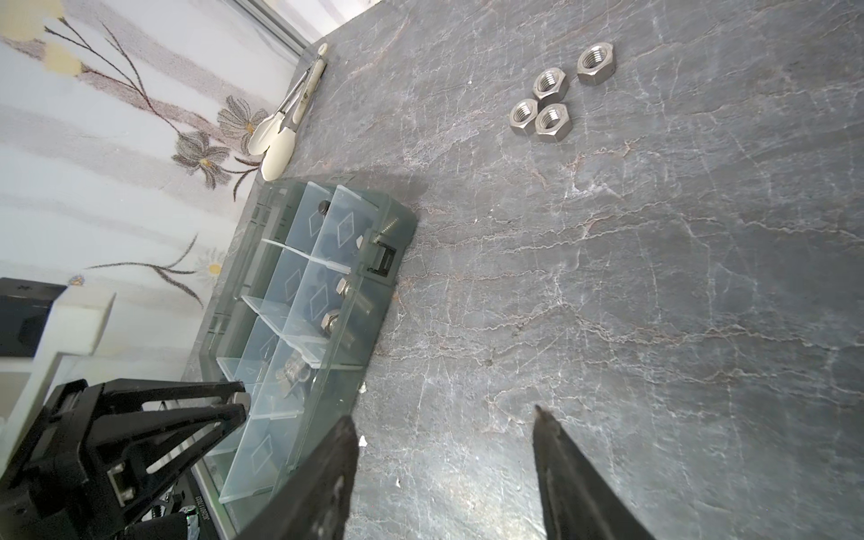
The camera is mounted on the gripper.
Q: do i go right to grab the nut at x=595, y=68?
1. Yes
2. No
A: 1
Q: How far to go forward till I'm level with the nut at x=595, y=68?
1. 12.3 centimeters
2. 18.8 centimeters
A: 2
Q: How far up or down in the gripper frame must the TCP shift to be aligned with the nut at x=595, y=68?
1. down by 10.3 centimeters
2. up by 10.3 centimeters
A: 2
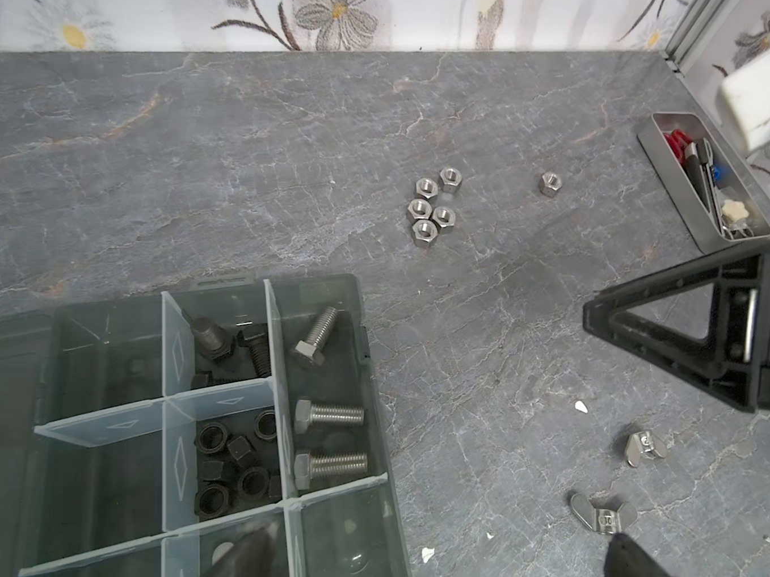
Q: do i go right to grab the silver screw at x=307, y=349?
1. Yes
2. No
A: 2
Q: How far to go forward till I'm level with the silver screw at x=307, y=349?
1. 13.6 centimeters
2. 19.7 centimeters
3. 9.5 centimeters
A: 2
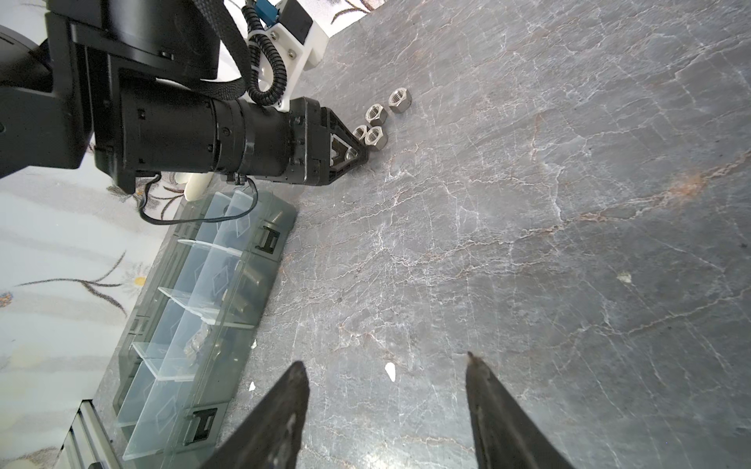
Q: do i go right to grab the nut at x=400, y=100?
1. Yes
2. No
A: 1
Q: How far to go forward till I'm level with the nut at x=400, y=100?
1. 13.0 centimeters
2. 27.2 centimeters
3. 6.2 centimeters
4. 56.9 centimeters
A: 2
